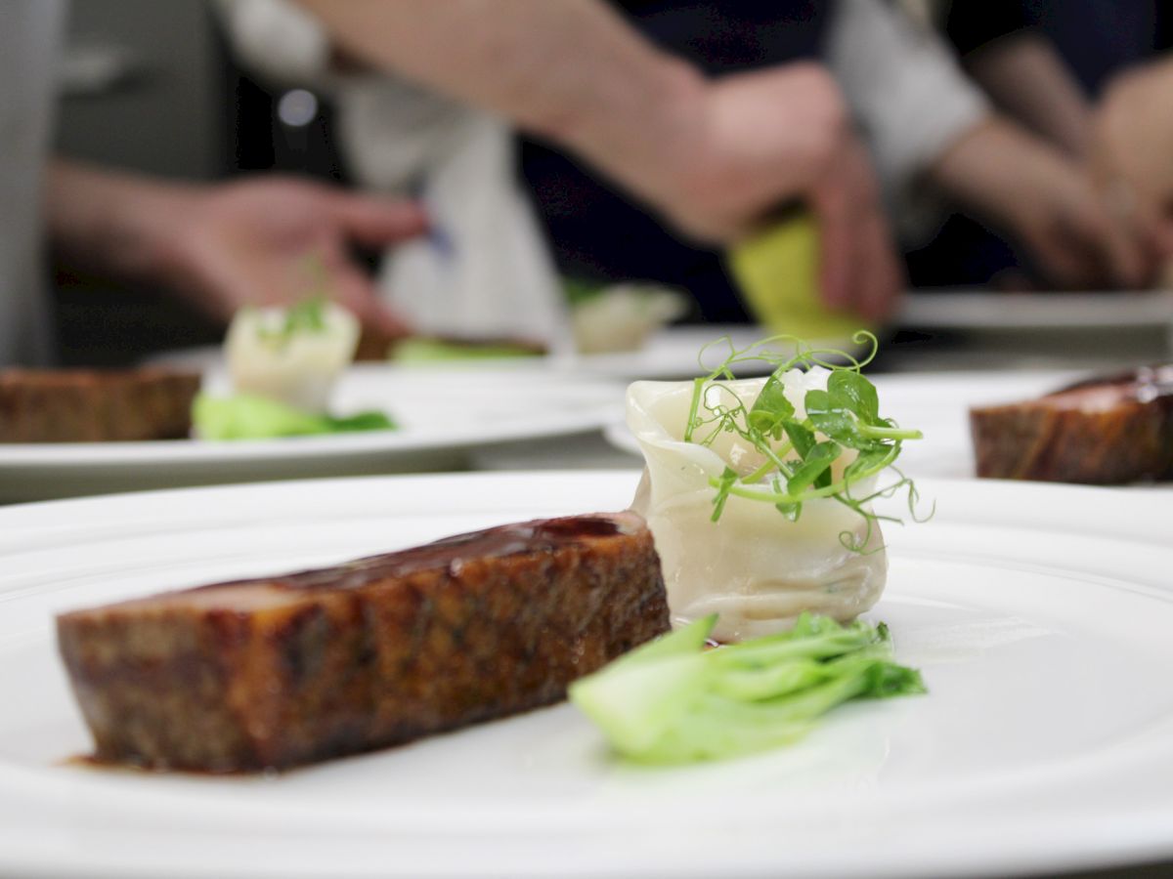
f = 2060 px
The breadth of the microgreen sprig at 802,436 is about 3.5 centimeters.
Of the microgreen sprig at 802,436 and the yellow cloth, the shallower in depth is the microgreen sprig.
